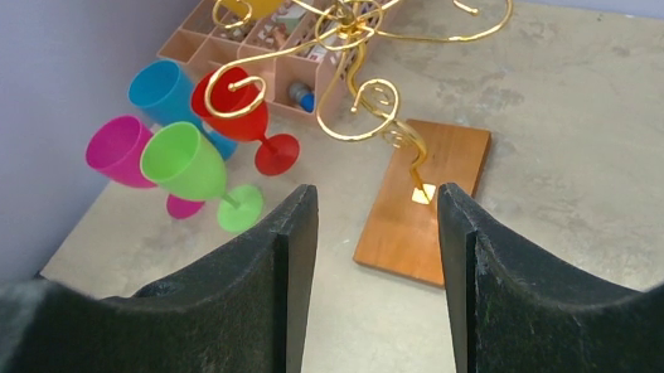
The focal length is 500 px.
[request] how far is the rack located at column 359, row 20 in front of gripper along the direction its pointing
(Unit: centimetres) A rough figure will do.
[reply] Looks like 23 cm.
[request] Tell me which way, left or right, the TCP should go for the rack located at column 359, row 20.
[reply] Left!
